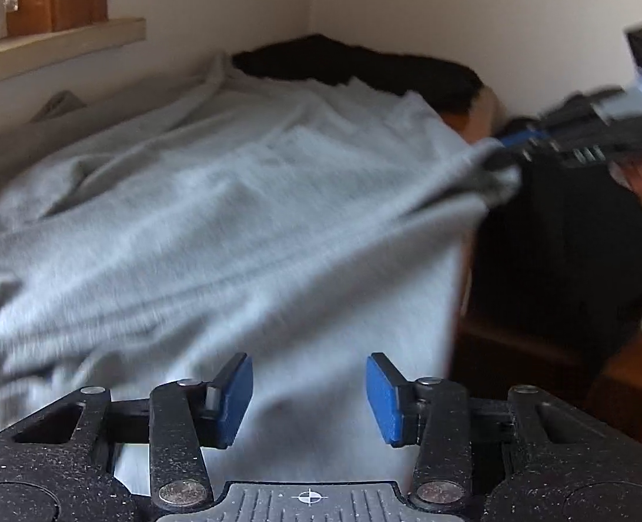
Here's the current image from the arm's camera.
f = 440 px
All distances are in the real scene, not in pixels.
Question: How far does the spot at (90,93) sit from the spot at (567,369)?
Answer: 32 inches

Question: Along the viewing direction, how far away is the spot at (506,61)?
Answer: 31 inches

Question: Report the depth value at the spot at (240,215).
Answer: 11 inches

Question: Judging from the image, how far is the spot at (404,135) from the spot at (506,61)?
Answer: 21 inches

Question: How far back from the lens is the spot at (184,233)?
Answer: 10 inches

